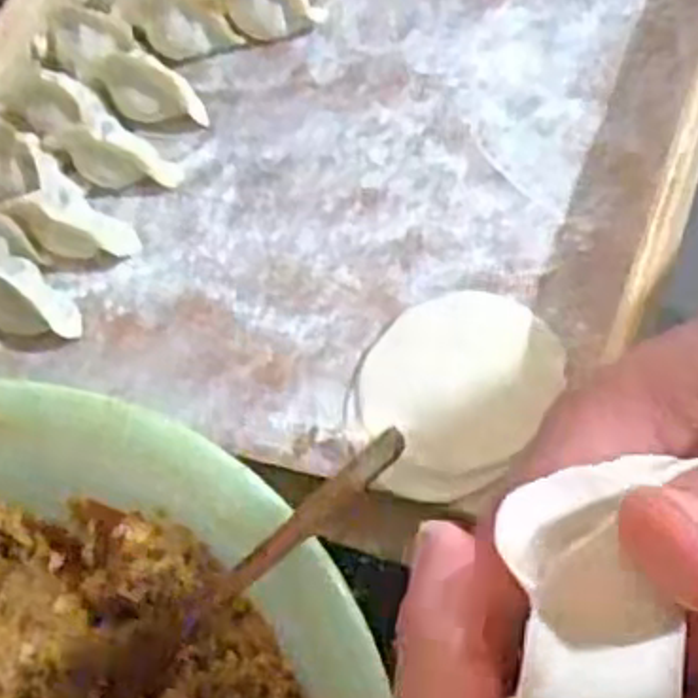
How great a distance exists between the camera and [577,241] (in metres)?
0.462

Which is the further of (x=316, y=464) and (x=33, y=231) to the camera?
(x=33, y=231)

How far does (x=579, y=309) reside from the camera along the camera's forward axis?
0.443 m

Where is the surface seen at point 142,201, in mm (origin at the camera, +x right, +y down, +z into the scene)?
(-93, -67, 522)

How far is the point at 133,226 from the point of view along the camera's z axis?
51.0cm

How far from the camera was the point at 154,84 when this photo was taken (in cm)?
53.3

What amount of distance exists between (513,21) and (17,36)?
243 millimetres

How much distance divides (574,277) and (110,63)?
0.796ft

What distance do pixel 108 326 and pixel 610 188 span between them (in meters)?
0.226

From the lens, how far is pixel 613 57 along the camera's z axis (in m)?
0.515

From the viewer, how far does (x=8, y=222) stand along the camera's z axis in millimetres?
504

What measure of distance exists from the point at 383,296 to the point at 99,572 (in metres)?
0.158

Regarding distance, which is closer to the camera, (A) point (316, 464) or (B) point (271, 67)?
(A) point (316, 464)

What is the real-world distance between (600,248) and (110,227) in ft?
0.705

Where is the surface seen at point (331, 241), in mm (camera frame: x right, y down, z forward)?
(-7, -47, 490)

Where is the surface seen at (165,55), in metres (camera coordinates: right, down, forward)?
(-0.088, -0.144, 0.559)

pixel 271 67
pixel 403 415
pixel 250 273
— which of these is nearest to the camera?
pixel 403 415

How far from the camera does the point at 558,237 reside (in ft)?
1.523

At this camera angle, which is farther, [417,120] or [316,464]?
[417,120]

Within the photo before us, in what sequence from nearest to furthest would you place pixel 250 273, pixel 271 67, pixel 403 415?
pixel 403 415 < pixel 250 273 < pixel 271 67

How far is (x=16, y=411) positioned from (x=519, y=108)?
10.03 inches

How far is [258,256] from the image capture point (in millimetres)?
496

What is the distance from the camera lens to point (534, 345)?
17.22 inches
